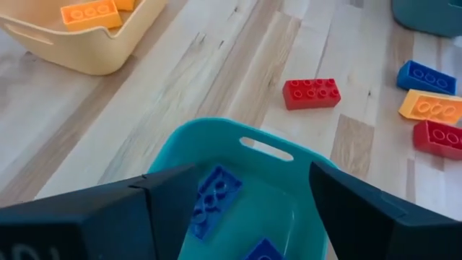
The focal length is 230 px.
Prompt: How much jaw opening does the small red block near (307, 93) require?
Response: For the small red block near (307, 93), the width is 34 mm.

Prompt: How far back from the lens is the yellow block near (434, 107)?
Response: The yellow block near (434, 107) is at a depth of 284 mm.

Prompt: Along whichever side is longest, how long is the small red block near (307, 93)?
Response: Physically, the small red block near (307, 93) is about 67 mm in length.

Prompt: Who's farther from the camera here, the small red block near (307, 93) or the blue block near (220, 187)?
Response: Between the small red block near (307, 93) and the blue block near (220, 187), the greater distance from the camera belongs to the small red block.

